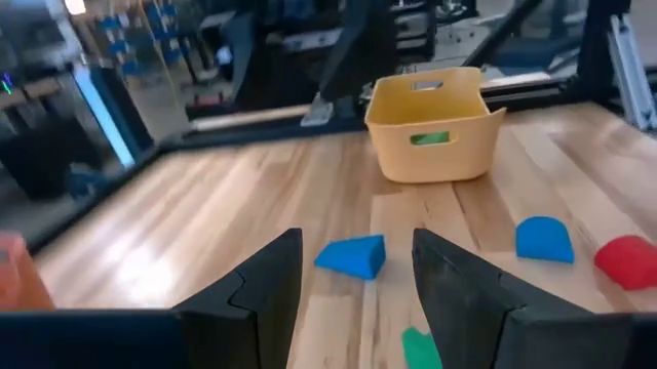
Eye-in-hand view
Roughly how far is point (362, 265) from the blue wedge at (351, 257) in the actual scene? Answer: 12 mm.
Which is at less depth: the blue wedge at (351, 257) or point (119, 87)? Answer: The blue wedge at (351, 257).
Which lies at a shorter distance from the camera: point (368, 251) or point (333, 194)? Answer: Point (368, 251).
